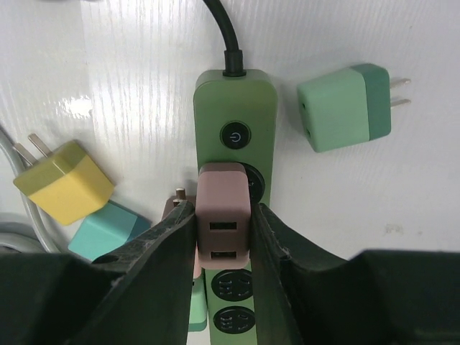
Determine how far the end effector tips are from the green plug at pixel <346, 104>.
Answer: 87mm from the fingertips.
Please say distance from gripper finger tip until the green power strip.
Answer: That's about 52mm.
